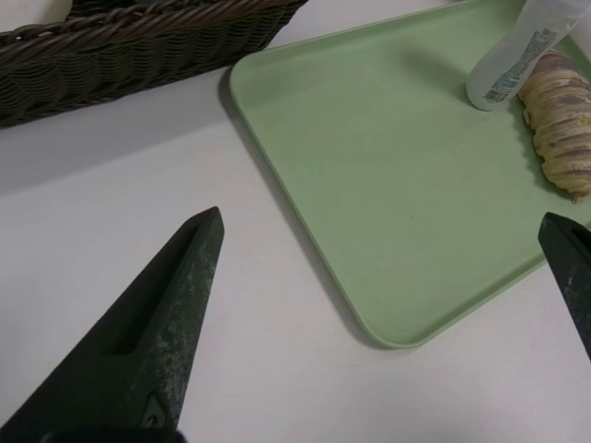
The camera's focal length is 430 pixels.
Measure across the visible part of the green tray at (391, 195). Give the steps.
Physical size: about 27.0 cm
Edge pixels: (369, 24), (531, 270)
Size in pixels = sqrt((531 - 369)^2 + (270 - 24)^2) = 295 px
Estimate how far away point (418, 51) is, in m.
0.417
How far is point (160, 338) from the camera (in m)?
0.079
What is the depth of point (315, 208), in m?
0.328
